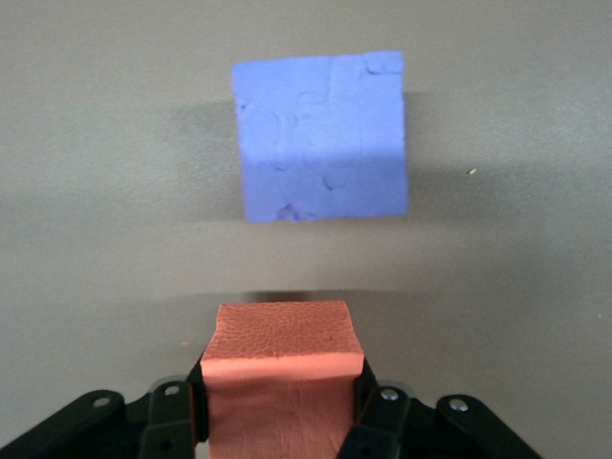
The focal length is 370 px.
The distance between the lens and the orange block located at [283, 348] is 12.8 cm.
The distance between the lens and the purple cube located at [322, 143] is 13.1 cm.
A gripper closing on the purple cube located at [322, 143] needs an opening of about 5.9 cm.
